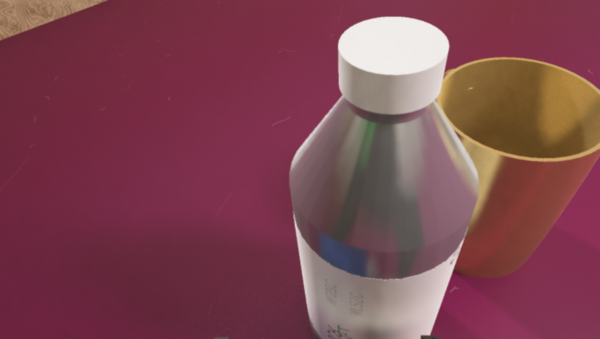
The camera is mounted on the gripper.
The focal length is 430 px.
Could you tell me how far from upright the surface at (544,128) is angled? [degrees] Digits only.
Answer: 2
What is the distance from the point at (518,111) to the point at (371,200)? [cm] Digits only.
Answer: 16.2
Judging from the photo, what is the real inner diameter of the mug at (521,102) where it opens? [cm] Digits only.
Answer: 7.4
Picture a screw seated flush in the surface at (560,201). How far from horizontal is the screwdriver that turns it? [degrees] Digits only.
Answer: 2
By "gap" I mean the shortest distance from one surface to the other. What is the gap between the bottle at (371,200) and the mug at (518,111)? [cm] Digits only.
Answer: 2.0
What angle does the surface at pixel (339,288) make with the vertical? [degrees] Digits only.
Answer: 0
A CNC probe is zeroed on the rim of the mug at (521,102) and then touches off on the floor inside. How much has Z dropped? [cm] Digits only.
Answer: 10.2
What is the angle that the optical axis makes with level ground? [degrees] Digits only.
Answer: 47
